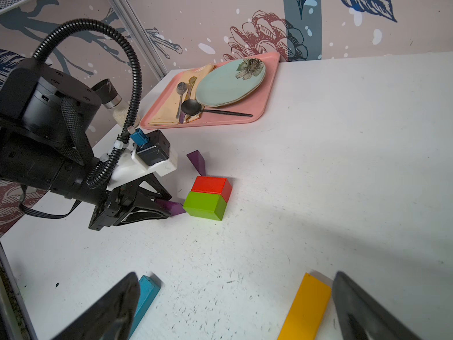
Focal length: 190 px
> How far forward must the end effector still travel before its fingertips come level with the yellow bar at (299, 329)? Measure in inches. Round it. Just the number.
2
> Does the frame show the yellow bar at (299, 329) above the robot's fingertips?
no
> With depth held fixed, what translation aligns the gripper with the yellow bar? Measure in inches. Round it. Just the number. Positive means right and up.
2, -5
